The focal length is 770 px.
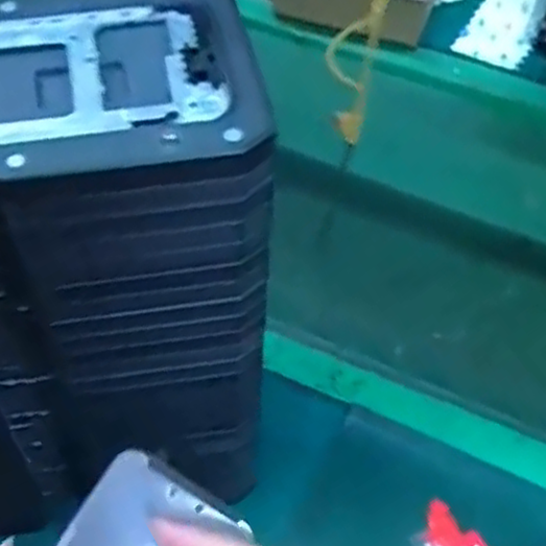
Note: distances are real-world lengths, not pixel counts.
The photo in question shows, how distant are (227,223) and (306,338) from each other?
0.30m

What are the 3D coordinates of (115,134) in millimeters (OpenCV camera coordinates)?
(-59, -50, 295)

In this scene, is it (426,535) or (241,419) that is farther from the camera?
(426,535)

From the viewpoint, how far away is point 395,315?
2.088 feet

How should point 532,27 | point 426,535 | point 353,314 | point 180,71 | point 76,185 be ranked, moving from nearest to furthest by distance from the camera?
point 76,185, point 180,71, point 426,535, point 353,314, point 532,27

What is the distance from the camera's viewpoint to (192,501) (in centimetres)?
33.7

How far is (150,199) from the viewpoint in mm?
289

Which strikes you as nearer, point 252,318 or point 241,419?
point 252,318

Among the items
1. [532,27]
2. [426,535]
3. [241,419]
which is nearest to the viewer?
[241,419]

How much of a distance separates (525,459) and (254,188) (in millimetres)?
354

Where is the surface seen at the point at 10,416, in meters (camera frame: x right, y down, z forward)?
(-0.147, 0.080, 0.419)

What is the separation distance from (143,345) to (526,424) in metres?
0.36

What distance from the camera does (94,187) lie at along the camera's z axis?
27.8 cm

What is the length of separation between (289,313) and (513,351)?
183mm

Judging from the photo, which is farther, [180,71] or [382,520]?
[382,520]

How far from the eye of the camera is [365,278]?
64.2 centimetres

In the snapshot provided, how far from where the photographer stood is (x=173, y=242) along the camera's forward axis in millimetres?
311

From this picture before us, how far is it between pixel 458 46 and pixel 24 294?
2.209ft

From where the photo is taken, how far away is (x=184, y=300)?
0.34m

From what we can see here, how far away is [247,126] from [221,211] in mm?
33

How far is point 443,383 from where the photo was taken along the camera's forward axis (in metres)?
0.61

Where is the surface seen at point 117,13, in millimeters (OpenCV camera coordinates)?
(-65, -105, 336)

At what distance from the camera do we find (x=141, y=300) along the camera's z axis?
33.3 cm
